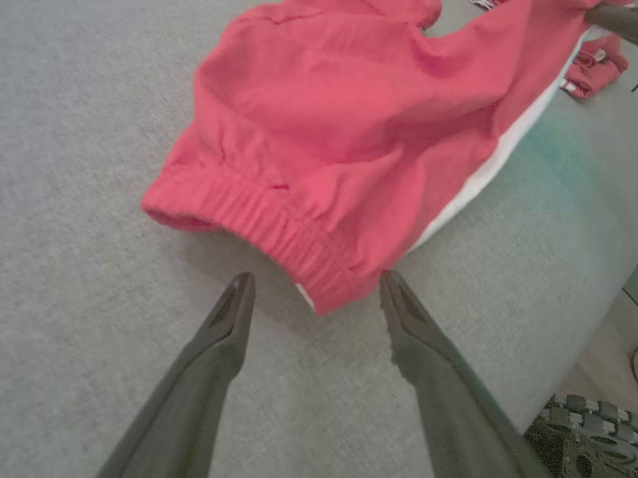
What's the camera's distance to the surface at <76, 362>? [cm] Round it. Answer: Somewhere near 11 cm.
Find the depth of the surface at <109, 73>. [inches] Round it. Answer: I'd say 7 in.
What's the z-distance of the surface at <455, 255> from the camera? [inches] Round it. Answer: About 8 in.
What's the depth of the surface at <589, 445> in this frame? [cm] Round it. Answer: Its depth is about 40 cm.
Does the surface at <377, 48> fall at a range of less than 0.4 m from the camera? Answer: Yes
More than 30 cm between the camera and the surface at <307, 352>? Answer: No
